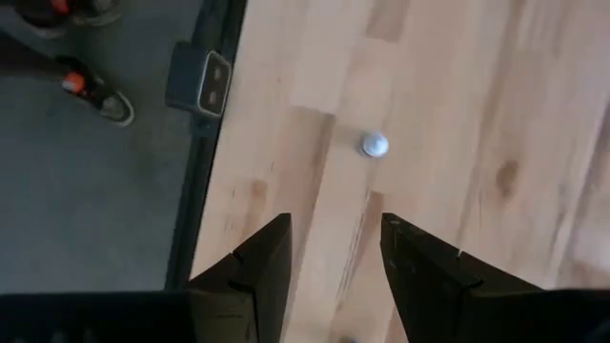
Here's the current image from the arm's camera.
Of pixel (509, 65) and pixel (141, 176), the lower depth value goes to pixel (509, 65).
The distance separating pixel (348, 94) and pixel (509, 65) is roughly fourteen centimetres.
Comparing pixel (52, 253) and pixel (554, 82), the smaller distance from the camera belongs to pixel (554, 82).
The distance between the lens and pixel (348, 94) is twenty-six centimetres.
The distance separating pixel (554, 82) and pixel (141, 176) is roughly one hundred eight centimetres.
Pixel (508, 56) lies at roughly twenty-six centimetres from the camera.
Relative to the camera, pixel (349, 263) sits at a depth of twenty-seven centimetres.
